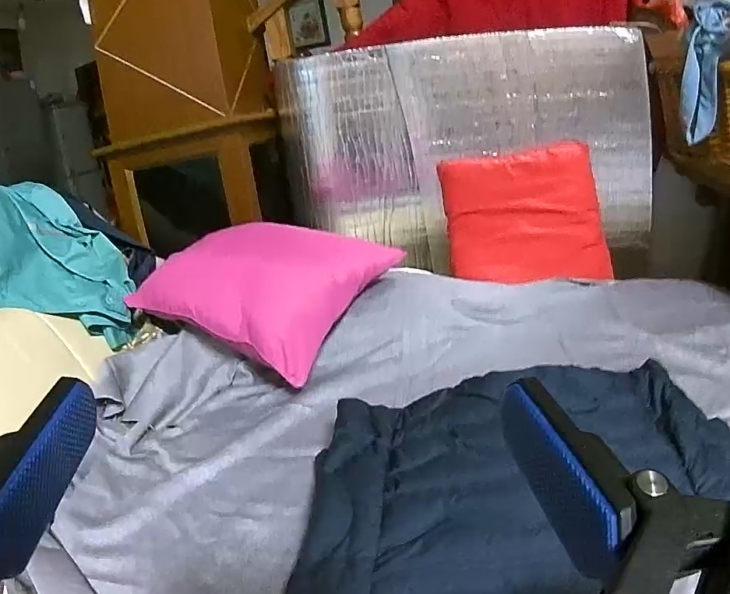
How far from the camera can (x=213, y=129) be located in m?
1.03

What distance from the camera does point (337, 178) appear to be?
125.7 centimetres

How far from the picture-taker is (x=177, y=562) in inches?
17.76

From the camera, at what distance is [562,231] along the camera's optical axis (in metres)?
1.05

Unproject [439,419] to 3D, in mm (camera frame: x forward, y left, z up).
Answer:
(535, -87, -140)

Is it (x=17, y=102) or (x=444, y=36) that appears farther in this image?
(x=17, y=102)

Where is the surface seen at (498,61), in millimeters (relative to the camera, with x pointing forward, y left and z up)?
(1064, -351, 571)

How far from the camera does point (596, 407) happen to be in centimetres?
50.7

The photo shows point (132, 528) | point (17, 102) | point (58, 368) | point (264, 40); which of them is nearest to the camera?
point (132, 528)

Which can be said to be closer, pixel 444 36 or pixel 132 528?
pixel 132 528

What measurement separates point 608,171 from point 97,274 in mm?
1235

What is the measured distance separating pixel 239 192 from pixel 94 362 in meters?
0.56

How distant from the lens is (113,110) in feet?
3.45

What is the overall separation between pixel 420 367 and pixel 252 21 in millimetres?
1020

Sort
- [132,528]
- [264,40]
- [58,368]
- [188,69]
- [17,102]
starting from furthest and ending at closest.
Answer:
1. [17,102]
2. [264,40]
3. [188,69]
4. [58,368]
5. [132,528]

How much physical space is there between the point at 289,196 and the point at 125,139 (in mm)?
481

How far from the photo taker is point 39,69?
3643 mm

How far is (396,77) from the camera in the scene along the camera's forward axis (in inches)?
44.18

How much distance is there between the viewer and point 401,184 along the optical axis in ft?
4.08

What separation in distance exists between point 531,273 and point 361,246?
39.9 cm

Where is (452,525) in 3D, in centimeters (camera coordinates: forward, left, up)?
(40.4, -8.5, -21.0)

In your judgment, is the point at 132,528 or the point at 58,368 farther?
the point at 58,368

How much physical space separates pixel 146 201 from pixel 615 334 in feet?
3.78
